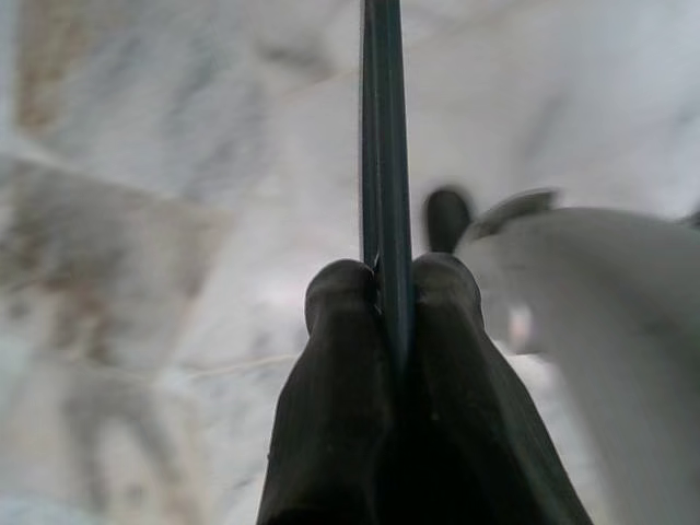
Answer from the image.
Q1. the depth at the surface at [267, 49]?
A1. 58.3 centimetres

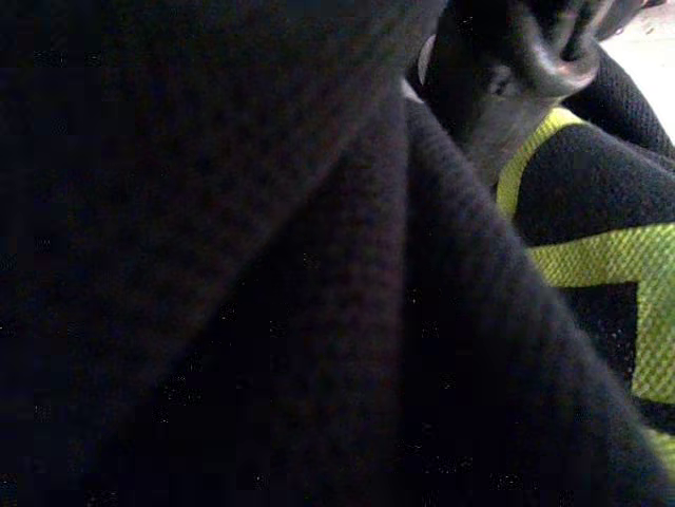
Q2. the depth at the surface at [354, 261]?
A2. 5.7 centimetres

